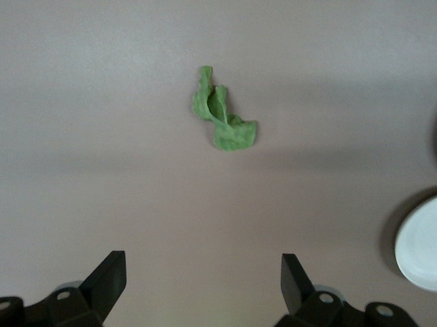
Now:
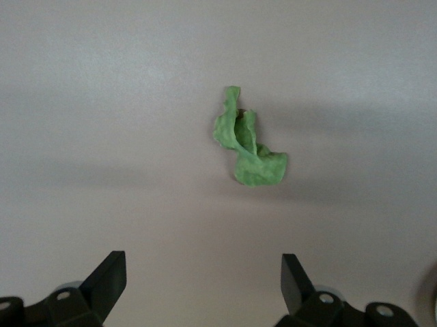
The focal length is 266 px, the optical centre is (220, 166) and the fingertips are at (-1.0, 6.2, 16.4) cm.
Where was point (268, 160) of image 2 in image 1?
[238, 127]
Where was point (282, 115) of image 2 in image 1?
[249, 88]
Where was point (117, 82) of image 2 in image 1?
[108, 70]
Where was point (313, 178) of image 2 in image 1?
[281, 141]
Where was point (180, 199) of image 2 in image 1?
[169, 167]
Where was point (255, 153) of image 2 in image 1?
[226, 122]
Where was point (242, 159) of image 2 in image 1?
[216, 128]
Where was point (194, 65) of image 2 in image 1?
[172, 49]
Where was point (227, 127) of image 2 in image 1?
[202, 101]
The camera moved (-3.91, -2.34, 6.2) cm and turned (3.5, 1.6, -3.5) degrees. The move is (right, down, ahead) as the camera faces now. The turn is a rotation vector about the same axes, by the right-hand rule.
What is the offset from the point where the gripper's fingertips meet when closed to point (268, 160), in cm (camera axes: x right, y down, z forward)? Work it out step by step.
Match in image 1: (238, 127)
Lens distortion: small
With the camera's turn undone = (238, 127) rotated by (-3.5, -1.6, 3.5) degrees = (232, 144)
Disparity in x = 232 - 268 = -36 px
Pixels from centre = 232 - 220 = 12 px
Depth = (focal length * move right - pixels from centre * move ahead) / disparity = (266 * (-3.91) - 12 * 6.2) / (-36) = (-1040.06 - 74.4) / (-36) = -1114.46 / (-36) = 31.0 cm
Right of the camera = (x - centre x) * depth / focal length = (268 - 220) * 31.0 / 266 = 5.6 cm
Down from the camera = (y - centre y) * depth / focal length = (160 - 166) * 31.0 / 266 = -0.7 cm
From the fingertips = (right, down, depth) - fingertips = (5.6, -0.7, 31.0) - (-1.0, 6.2, 16.4) = (6.6, -6.9, 14.6) cm
Between the fingers? no
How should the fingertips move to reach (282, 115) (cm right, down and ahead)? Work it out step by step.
Match in image 1: (249, 88)
Lens distortion: small
With the camera's turn undone = (249, 88) rotated by (-3.5, -1.6, 3.5) degrees = (245, 107)
Disparity in x = 245 - 282 = -37 px
Pixels from centre = 245 - 220 = 25 px
Depth = (focal length * move right - pixels from centre * move ahead) / disparity = (266 * (-3.91) - 25 * 6.2) / (-37) = (-1040.06 - 155) / (-37) = -1195.06 / (-37) = 32.3 cm
Right of the camera = (x - centre x) * depth / focal length = (282 - 220) * 32.3 / 266 = 7.5 cm
Down from the camera = (y - centre y) * depth / focal length = (115 - 166) * 32.3 / 266 = -6.2 cm
From the fingertips = (right, down, depth) - fingertips = (7.5, -6.2, 32.3) - (-1.0, 6.2, 16.4) = (8.5, -12.4, 15.9) cm
Between the fingers? no
